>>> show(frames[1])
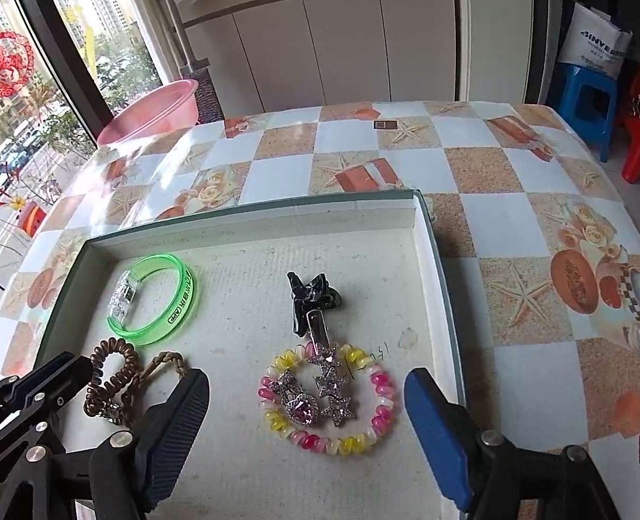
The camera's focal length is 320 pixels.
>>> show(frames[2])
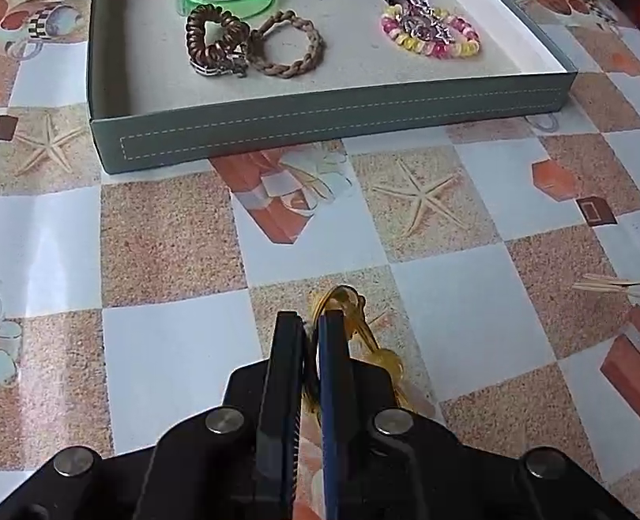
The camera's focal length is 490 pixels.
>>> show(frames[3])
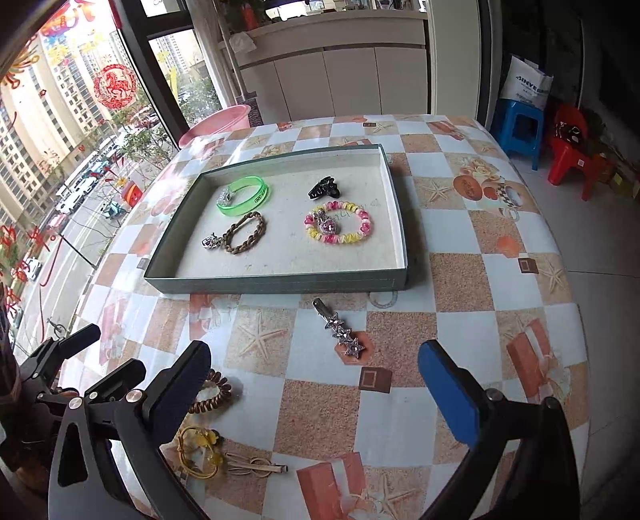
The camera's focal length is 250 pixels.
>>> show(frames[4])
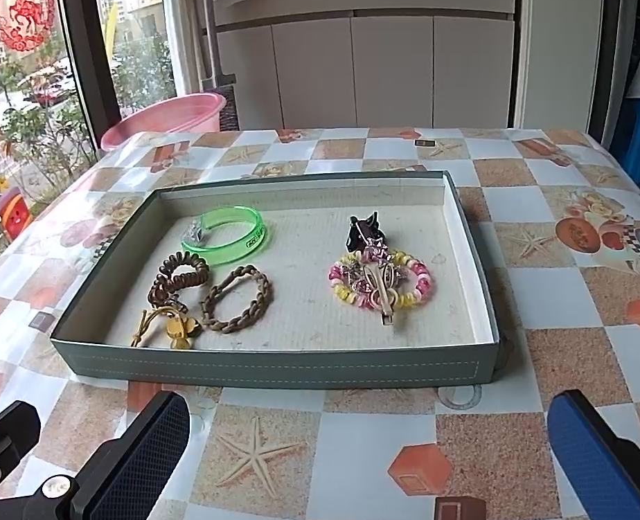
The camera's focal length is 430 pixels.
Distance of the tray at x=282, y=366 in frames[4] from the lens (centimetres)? I'd say 23 centimeters.
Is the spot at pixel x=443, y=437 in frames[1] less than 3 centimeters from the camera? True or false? False.
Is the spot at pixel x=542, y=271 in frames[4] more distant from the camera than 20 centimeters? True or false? True.
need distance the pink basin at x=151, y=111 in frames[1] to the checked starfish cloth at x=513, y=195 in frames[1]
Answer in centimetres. roughly 121 centimeters
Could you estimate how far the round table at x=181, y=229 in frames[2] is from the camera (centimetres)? About 21 centimeters.
